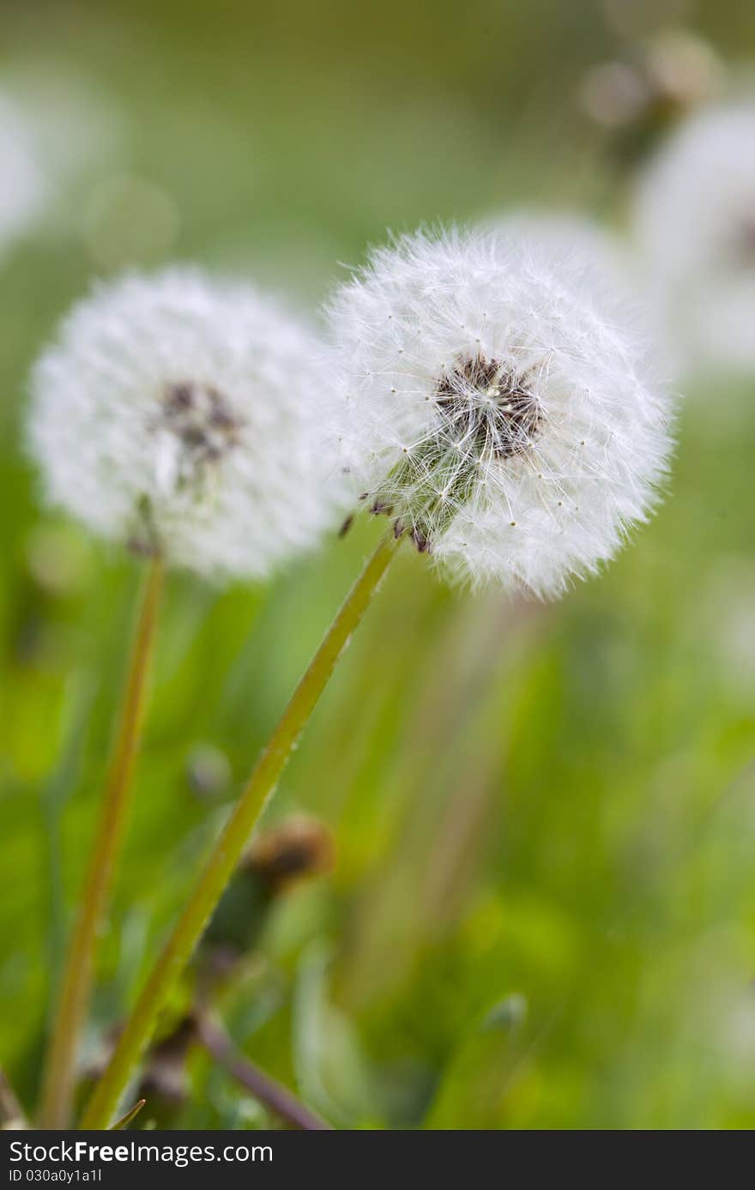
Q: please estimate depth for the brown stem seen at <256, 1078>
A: 26.3 cm
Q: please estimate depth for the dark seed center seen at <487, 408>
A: 21.6 cm
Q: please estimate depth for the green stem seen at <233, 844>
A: 21.2 cm
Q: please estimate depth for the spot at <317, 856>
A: 28.3 cm
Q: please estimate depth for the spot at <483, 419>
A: 21.6 cm
